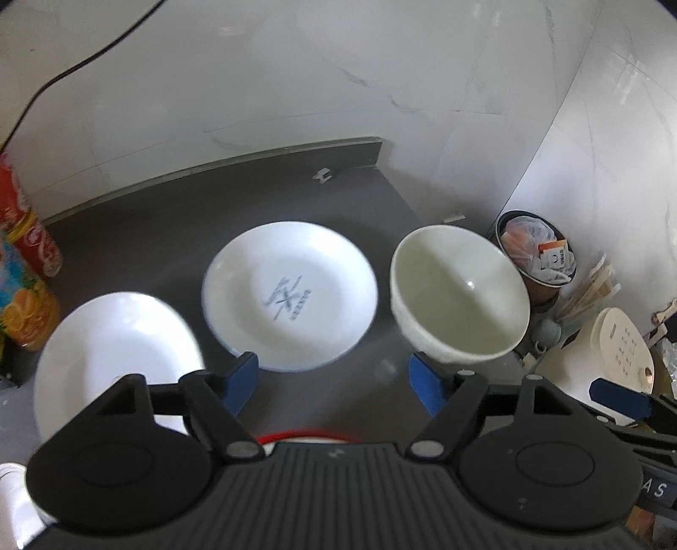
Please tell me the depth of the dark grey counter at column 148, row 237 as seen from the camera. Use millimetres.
363 millimetres

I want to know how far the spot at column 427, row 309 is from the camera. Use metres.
0.352 metres

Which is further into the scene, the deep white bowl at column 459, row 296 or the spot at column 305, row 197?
the spot at column 305, row 197

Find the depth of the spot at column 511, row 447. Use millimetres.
54 millimetres

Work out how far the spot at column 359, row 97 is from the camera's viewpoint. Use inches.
15.7 inches

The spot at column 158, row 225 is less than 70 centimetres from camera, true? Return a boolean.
true

